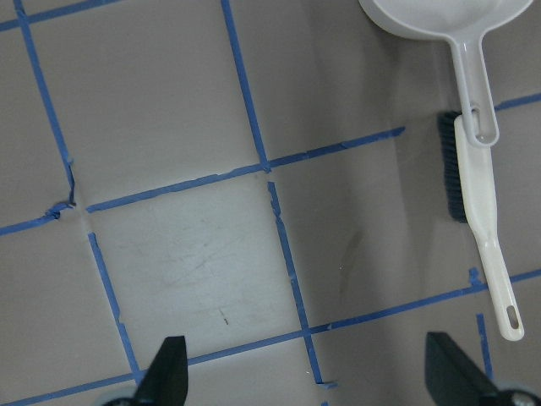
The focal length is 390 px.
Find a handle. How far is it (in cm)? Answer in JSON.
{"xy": [470, 71], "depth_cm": 43.6}
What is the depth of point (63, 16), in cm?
46.3
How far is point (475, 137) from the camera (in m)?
0.423
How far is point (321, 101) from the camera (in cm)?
49.1
